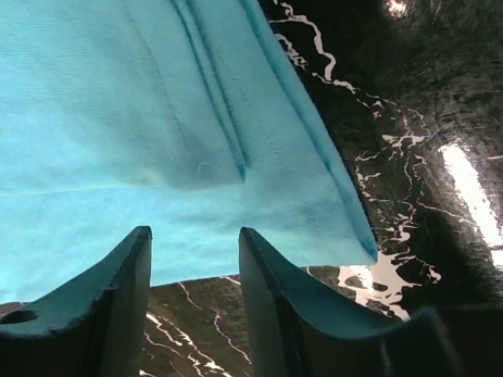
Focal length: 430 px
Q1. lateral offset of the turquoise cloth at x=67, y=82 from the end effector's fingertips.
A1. 1.6 inches left

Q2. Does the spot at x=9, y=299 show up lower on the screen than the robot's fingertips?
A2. yes

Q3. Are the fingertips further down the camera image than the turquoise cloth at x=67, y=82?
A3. yes

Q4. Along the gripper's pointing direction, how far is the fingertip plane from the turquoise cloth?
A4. 1.3 inches

